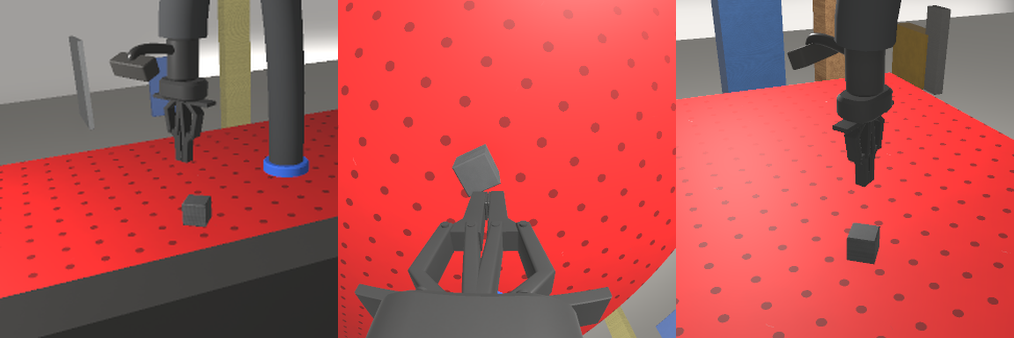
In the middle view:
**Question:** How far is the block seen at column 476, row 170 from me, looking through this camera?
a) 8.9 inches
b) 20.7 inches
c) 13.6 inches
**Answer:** a) 8.9 inches

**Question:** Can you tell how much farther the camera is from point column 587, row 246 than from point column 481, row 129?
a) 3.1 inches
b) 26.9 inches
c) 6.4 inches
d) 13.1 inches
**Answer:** a) 3.1 inches

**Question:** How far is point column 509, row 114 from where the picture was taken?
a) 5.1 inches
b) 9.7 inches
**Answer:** b) 9.7 inches

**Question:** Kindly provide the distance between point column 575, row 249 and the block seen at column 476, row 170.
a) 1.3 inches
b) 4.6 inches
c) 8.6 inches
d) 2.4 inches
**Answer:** c) 8.6 inches

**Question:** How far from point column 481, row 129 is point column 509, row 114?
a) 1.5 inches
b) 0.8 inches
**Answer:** a) 1.5 inches

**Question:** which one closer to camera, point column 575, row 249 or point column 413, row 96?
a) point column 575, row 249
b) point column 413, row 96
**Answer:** b) point column 413, row 96

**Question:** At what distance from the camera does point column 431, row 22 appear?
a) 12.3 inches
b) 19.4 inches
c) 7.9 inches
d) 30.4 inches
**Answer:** c) 7.9 inches

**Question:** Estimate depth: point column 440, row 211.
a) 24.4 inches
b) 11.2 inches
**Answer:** b) 11.2 inches

